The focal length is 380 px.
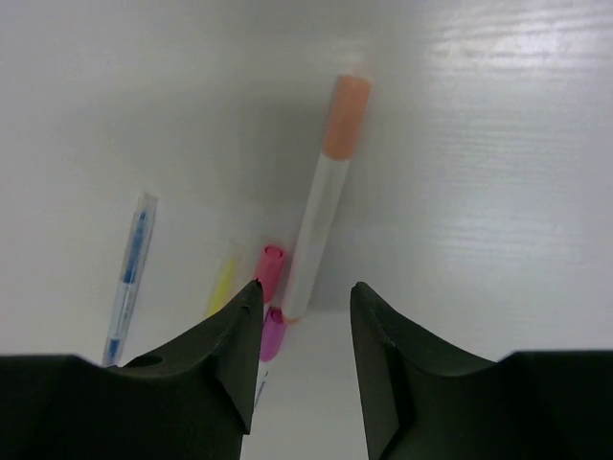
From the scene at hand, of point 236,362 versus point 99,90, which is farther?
point 99,90

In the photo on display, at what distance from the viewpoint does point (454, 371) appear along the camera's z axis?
63 millimetres

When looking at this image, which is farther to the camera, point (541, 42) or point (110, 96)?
point (110, 96)

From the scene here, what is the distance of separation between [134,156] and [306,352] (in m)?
0.135

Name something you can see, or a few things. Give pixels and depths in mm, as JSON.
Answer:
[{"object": "orange cap", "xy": [347, 118], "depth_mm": 148}, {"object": "yellow pen", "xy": [222, 285], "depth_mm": 200}, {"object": "pink pen", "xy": [269, 266], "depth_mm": 185}, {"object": "blue pen", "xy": [128, 275], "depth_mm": 206}]

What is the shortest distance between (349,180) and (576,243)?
3.93 inches

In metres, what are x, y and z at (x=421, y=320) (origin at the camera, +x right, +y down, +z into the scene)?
(0.054, 0.043, 0.189)

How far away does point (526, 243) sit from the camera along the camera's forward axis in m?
0.162

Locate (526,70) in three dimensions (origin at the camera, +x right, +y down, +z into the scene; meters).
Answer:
(0.075, -0.058, 0.132)

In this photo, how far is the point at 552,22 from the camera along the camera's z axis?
12.4 centimetres

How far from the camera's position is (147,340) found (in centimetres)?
23.1

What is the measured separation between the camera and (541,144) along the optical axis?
0.467 feet

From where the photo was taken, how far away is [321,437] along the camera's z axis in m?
0.246

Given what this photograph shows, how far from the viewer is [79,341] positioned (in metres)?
0.243

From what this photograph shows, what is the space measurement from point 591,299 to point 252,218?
15.9cm

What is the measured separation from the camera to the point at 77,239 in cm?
20.3

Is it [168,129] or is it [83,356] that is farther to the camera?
[83,356]

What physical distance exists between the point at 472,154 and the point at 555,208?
1.64 inches
